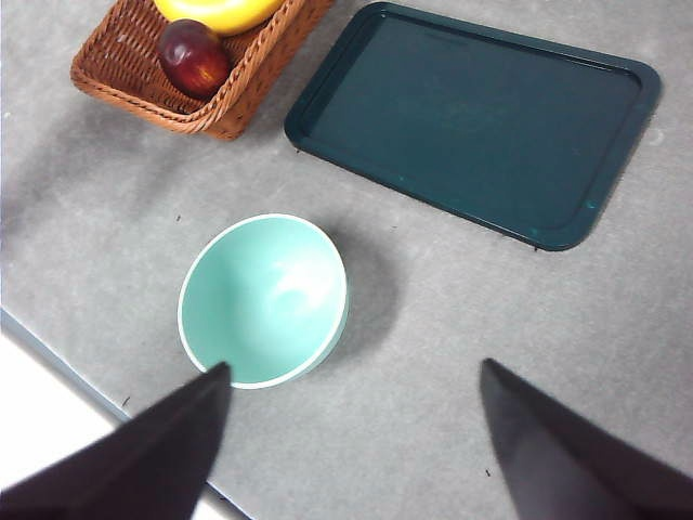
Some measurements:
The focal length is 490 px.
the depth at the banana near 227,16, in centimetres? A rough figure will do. about 46 centimetres
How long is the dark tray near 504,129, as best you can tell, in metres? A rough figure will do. about 0.27 metres
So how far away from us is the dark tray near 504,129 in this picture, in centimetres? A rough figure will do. about 38 centimetres
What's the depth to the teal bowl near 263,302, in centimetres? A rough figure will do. about 38 centimetres
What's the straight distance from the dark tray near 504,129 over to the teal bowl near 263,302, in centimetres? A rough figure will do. about 23 centimetres
